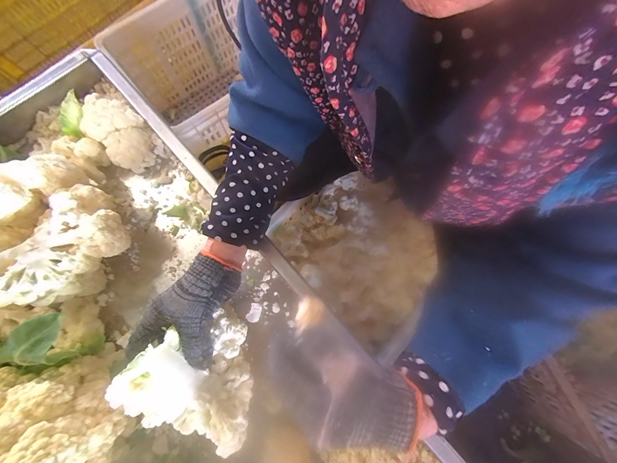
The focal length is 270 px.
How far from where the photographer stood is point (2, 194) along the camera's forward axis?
1.116ft

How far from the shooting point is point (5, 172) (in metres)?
0.38

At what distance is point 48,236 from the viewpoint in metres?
0.34

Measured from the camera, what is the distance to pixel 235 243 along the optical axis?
1.040 feet

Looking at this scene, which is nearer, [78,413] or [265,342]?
[78,413]

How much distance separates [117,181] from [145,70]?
22.91 inches

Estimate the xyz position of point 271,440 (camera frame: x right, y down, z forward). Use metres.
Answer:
(-0.047, 0.264, 0.340)

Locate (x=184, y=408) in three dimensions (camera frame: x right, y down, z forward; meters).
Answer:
(-0.124, 0.178, 0.271)

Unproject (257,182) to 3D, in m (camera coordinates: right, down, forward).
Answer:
(-0.063, -0.061, 0.333)

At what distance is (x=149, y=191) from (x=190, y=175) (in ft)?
0.24

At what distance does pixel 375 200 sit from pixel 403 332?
277 mm

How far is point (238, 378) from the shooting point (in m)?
0.30

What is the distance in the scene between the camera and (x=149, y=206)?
17.44 inches

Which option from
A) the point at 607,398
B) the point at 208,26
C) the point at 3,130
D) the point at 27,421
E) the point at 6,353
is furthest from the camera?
the point at 208,26

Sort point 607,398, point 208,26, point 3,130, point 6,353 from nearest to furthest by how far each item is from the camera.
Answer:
point 6,353, point 3,130, point 607,398, point 208,26

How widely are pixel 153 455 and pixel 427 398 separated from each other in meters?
0.37

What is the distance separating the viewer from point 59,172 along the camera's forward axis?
38.5 cm

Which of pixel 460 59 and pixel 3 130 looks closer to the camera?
pixel 460 59

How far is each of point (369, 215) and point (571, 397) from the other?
1.632 feet

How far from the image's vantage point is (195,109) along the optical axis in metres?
0.95

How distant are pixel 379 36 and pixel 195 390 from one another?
337 mm

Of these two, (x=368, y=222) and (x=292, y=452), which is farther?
(x=368, y=222)

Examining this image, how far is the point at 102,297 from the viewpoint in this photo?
41.1cm
